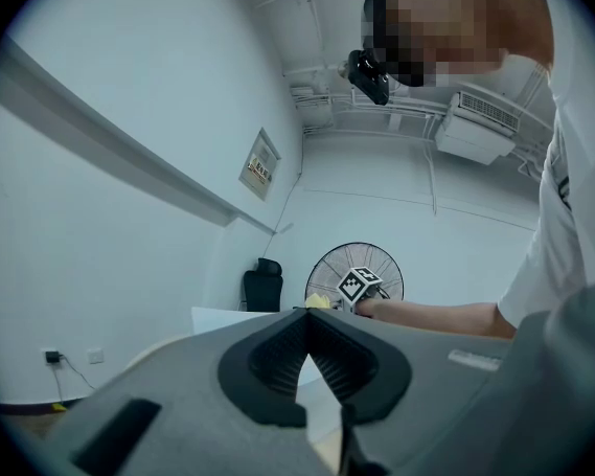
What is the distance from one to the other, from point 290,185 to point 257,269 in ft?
3.619

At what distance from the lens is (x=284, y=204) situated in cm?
192.5

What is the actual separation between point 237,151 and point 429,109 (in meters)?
2.133

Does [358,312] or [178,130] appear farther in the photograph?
[178,130]

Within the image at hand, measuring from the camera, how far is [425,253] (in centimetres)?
140.2

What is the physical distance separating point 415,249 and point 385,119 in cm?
180.7

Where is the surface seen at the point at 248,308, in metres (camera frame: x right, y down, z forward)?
(-0.446, 0.636, 1.342)

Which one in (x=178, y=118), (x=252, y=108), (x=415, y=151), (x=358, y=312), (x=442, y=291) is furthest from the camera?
(x=415, y=151)

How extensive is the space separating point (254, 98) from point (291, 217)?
1.289 meters

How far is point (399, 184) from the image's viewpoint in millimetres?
1626

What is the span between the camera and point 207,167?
2.810ft

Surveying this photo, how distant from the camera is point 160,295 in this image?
0.814m

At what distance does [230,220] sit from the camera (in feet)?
4.228

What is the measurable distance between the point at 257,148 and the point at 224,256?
1.000 meters

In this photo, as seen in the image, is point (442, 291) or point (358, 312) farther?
point (442, 291)

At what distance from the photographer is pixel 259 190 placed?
1.444m

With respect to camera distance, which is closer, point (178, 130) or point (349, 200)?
point (178, 130)

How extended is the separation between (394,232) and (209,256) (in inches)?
71.05

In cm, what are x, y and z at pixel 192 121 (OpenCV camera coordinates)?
(-58.9, -64.1, 66.9)

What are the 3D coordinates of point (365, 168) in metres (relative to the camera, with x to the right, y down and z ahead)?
(0.851, -0.868, 1.788)

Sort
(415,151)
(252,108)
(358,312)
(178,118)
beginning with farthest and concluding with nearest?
(415,151)
(252,108)
(178,118)
(358,312)

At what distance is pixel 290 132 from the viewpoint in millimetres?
1680

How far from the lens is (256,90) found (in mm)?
1008
